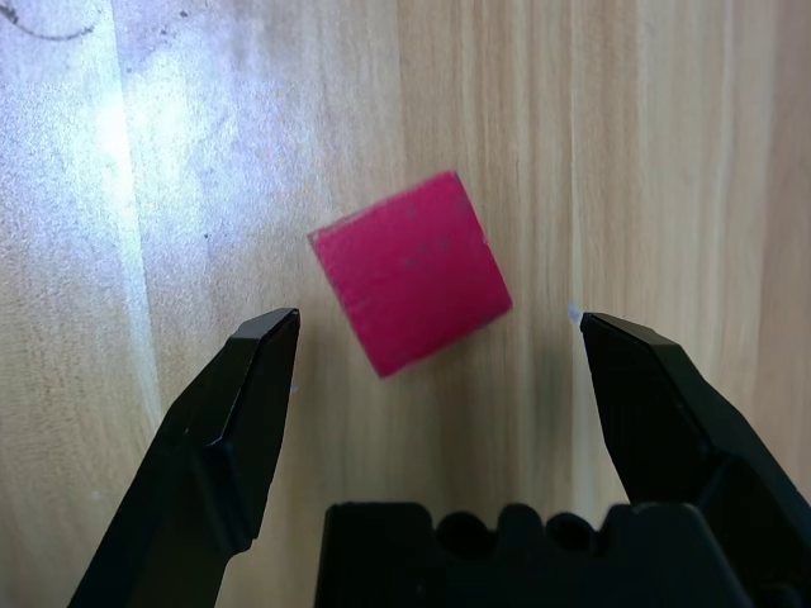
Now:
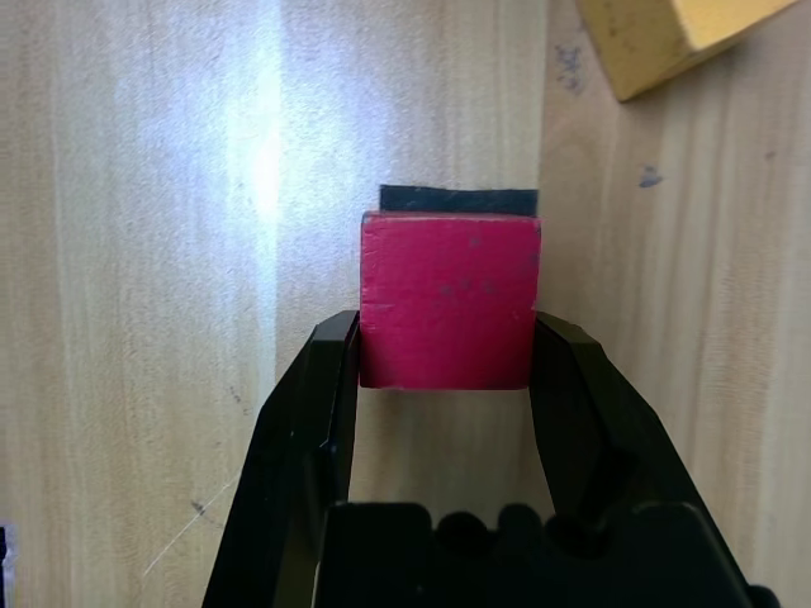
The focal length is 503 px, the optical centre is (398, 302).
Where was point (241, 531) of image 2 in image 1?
on the gripper
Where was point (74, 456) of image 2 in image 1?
out of view
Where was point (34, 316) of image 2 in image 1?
out of view
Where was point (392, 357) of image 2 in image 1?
moved
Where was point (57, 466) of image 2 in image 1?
out of view
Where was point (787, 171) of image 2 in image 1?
out of view
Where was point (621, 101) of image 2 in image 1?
out of view
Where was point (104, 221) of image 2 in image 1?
out of view
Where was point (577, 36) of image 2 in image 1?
out of view
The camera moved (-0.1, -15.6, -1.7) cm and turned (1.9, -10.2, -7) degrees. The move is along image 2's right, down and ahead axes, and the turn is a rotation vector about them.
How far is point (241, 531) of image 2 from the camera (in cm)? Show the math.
Same point in image 1: it moves with the camera, so can't triangulate
Estimated depth ≈ 6.6 cm
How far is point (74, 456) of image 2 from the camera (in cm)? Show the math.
Same point in image 1: out of view, so can't triangulate
Estimated depth ≈ 16.2 cm
